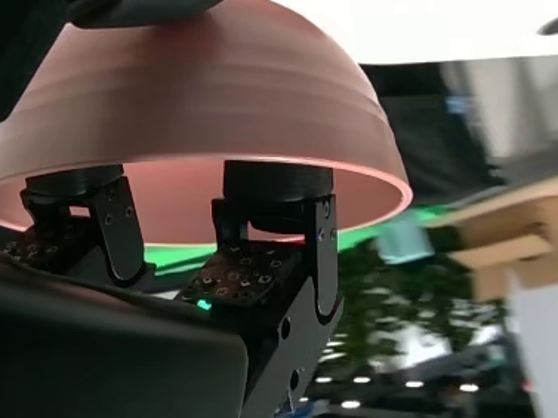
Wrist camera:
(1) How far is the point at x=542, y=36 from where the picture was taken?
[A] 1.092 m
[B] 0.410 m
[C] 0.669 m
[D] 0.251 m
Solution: [C]
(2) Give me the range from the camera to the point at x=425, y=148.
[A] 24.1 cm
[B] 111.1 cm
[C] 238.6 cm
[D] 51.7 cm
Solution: [B]
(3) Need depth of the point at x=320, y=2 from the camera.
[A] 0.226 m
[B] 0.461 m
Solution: [B]
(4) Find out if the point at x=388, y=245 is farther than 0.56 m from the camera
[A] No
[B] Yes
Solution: [B]
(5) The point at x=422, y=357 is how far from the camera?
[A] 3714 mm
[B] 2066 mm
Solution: [A]
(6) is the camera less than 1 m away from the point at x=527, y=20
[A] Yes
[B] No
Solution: [A]
